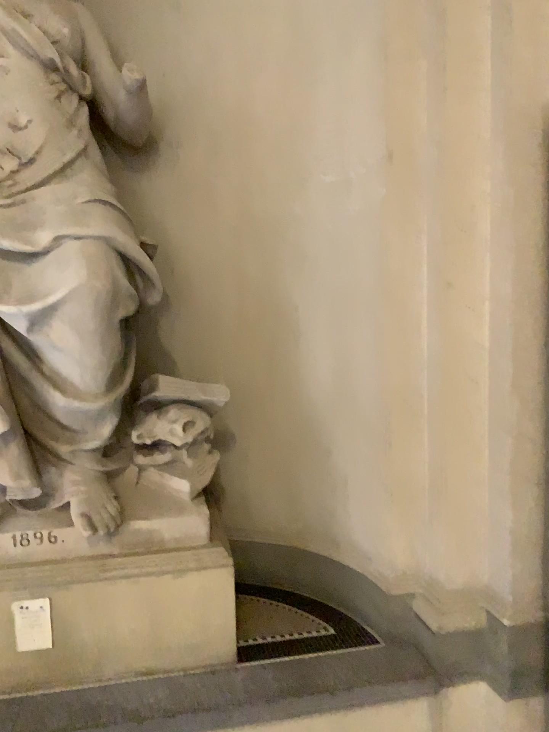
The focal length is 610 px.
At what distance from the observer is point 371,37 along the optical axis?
8.69ft

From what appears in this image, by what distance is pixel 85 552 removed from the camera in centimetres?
249

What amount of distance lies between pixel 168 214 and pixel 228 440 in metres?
1.30

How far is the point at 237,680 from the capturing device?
2455 millimetres

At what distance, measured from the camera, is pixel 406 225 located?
2.68 meters

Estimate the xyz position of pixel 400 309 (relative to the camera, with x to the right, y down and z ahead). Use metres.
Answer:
(0.56, -0.24, 2.72)

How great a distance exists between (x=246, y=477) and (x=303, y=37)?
2.32m

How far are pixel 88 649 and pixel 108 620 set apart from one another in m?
0.14

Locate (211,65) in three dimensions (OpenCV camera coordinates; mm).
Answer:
(-344, -1600, 3277)

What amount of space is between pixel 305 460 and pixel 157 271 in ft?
4.35

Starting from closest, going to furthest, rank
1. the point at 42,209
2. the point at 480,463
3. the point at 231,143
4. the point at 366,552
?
the point at 42,209, the point at 480,463, the point at 366,552, the point at 231,143

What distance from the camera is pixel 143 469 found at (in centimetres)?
274

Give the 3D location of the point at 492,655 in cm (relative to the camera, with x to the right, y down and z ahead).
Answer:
(91, 122, 256)

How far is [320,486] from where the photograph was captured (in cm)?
318

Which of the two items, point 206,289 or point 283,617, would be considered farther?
point 206,289

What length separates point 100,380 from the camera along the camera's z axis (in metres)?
2.40

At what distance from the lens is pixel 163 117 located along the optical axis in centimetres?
337

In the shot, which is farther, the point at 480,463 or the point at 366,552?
the point at 366,552

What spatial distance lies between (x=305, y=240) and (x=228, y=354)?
0.76 m

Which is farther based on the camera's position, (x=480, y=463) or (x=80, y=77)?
(x=80, y=77)

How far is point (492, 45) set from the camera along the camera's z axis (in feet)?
7.94

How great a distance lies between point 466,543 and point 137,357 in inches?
69.2

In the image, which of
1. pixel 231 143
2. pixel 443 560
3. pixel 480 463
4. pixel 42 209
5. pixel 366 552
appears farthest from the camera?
pixel 231 143
